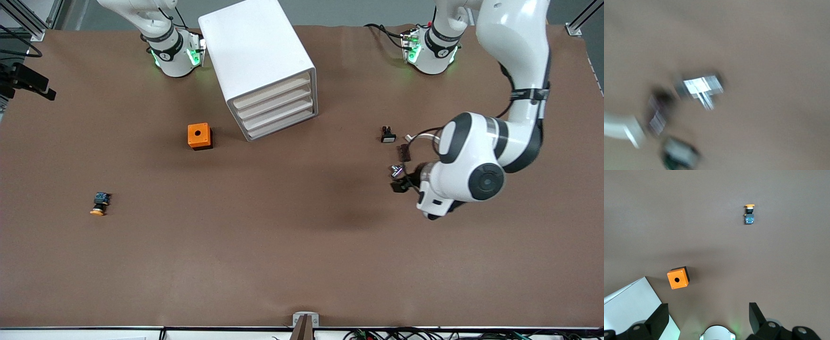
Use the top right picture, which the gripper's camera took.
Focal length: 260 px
Prompt: Report the depth value at the spot at pixel (806, 157). Measure in cm. Round it. Write numbers in words.
Response: Thirty-eight centimetres

Prompt: So how far away from us is the spot at pixel (786, 60) in this picture? Measure in cm. Round it. Write numbers in words.
Response: Thirty centimetres

Prompt: What is the depth value of the spot at pixel (819, 129)? Measure in cm. Round it. Write numbers in words.
Response: Thirty-four centimetres

Prompt: what's the real distance the spot at pixel (796, 125) to the spot at pixel (732, 71)
Measure in cm. Round it. Write numbers in words.
Response: Twelve centimetres

Prompt: Tell me if the spot at pixel (732, 71) is beyond 18 centimetres from the camera. Reply YES or NO.
Response: YES

Prompt: What's the camera depth reading for the spot at pixel (796, 125)? Measure in cm. Round it. Write numbers in words.
Response: Thirty-five centimetres

Prompt: What's the depth to the spot at pixel (711, 67)? Measure in cm. Round it. Write numbers in words.
Response: Thirty-three centimetres

Prompt: Work out how far the spot at pixel (760, 52) is from the camera's viewpoint. Measure in cm. Round it. Write numbers in words.
Response: Thirty-one centimetres

